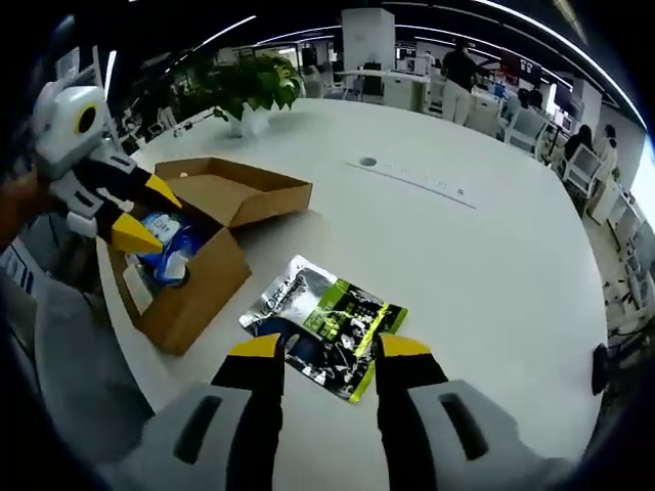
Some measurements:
Quick one: depth of the brown cardboard shoe box near column 190, row 273?
Answer: 18.7 cm.
Which is the more distant of the round white desk near column 492, row 266 and the potted plant near column 246, row 87?
Answer: The potted plant.
how far away is the brown cardboard shoe box near column 190, row 273 from the potted plant near column 246, row 87
Answer: 57.9 cm.
What depth would a depth sensor at the camera report for pixel column 286, row 174?
Answer: 44.1 cm.
If you measured straight from pixel column 336, row 192 to the round white desk near column 492, row 266 with a ruler, what would you get?
Answer: 29.5 cm.
How far back from the lens is pixel column 336, row 192?
Answer: 38.4 cm.
